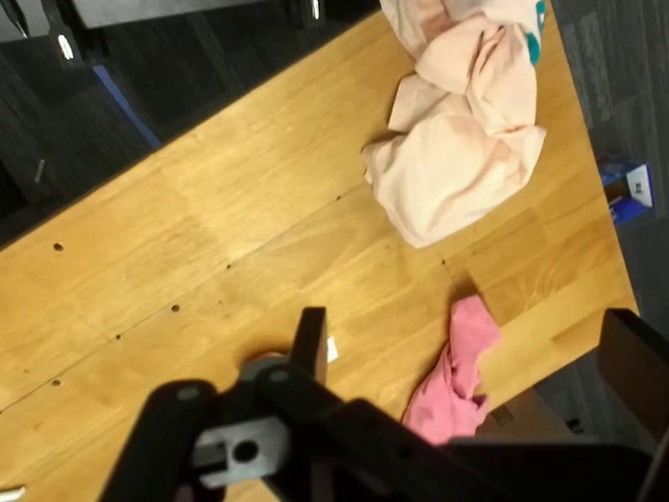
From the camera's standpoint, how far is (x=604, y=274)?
706 mm

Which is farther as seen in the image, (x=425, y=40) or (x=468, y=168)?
(x=468, y=168)

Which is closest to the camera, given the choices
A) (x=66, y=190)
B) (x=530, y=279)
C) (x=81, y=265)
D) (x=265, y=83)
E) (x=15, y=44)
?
(x=265, y=83)

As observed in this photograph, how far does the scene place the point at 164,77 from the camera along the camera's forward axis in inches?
50.43

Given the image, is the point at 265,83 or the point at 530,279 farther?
the point at 530,279

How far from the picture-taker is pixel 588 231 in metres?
0.664

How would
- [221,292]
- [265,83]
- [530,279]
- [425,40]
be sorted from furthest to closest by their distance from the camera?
[530,279] → [221,292] → [265,83] → [425,40]

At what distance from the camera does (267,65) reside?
131.6 cm

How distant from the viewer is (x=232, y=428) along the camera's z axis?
11.1 centimetres

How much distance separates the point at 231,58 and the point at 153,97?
0.215m

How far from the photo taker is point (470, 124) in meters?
0.508

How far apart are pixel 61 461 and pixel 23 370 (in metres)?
0.145

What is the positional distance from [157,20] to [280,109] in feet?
2.921

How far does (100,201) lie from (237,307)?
0.603 feet

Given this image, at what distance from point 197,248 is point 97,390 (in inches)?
8.57

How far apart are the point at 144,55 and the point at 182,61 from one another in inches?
3.36

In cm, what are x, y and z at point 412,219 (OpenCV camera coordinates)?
(8.5, -3.4, 55.1)

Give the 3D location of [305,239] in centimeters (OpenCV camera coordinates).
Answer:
(-3.2, -1.3, 58.2)

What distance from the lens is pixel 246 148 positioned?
0.523 meters

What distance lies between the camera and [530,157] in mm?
522

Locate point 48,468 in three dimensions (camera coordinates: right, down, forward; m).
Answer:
(-0.350, 0.268, 0.653)

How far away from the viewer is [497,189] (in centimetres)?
52.6

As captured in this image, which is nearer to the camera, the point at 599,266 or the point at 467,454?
the point at 467,454
